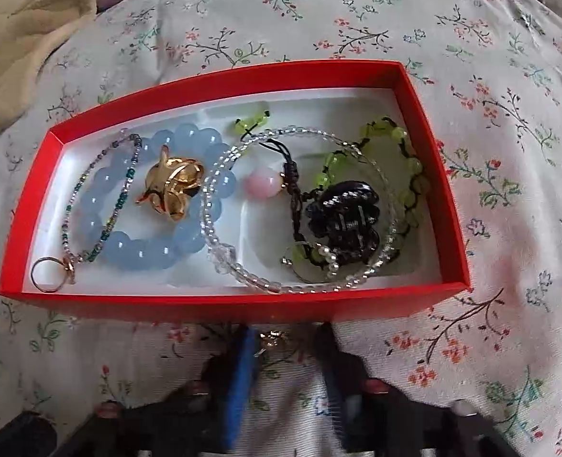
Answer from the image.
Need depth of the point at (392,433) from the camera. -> 5.5 cm
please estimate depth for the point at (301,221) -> 9.9 cm
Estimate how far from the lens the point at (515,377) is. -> 8.5 cm
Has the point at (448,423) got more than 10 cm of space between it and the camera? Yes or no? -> no
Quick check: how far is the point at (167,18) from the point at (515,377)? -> 34.9 cm
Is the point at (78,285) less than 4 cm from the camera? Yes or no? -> no
